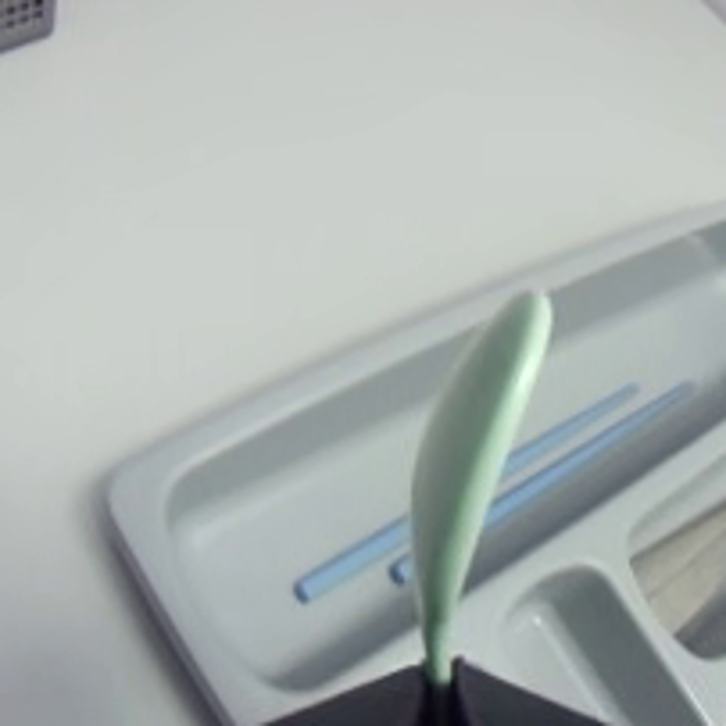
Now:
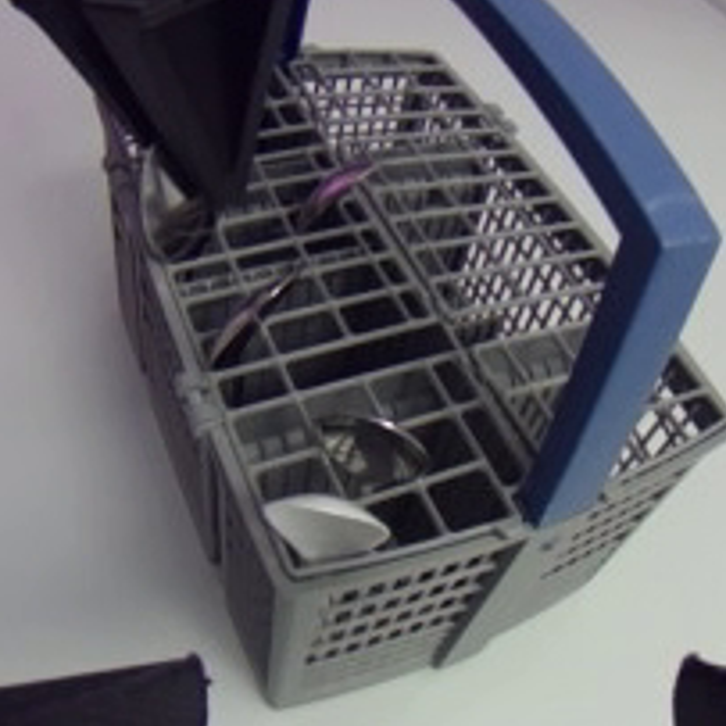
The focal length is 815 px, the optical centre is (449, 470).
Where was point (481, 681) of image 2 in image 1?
out of view
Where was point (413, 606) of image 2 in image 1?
out of view
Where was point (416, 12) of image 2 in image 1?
out of view
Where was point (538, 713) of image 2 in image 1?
out of view
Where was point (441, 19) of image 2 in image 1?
out of view
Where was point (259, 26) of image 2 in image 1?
out of view
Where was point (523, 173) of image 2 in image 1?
out of view
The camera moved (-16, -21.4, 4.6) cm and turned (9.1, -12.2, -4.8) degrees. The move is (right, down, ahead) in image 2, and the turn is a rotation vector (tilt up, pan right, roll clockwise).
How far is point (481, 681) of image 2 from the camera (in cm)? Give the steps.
In image 1: out of view, so can't triangulate
Estimated depth ≈ 30.5 cm
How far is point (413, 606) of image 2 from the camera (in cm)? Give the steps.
In image 1: out of view, so can't triangulate
Estimated depth ≈ 22.6 cm
